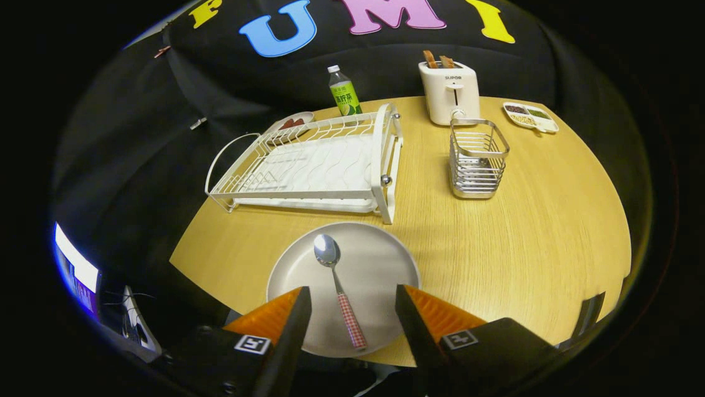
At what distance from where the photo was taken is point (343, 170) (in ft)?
1.31

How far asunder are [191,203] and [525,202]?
1.18 m

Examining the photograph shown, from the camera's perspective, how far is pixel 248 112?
852mm

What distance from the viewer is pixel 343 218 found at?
12.65 inches

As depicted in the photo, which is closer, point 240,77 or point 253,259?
point 253,259

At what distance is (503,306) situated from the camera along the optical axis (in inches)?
5.86

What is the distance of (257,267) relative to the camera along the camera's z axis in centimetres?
30.1

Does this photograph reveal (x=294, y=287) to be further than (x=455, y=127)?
No

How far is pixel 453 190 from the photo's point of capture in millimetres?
282

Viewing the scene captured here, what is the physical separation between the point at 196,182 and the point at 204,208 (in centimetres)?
40.4

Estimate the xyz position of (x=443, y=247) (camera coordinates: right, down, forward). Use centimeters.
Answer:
(11.6, 7.0, 23.7)

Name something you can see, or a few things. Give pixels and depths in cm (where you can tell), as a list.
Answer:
- white toaster (451, 92): 34.7 cm
- green-labelled bottle (344, 92): 46.8 cm
- metal wire basket (477, 159)
- wooden table (542, 243)
- small plate (292, 124)
- pale grey round plate (379, 269): 23.6 cm

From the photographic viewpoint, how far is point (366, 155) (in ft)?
1.35

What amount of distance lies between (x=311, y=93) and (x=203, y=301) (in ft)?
4.28

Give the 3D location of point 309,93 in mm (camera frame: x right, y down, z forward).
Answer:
(-180, -504, 746)

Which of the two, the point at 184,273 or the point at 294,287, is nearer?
the point at 294,287

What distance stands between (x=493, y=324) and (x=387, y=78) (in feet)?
2.68

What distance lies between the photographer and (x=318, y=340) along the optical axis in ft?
0.60
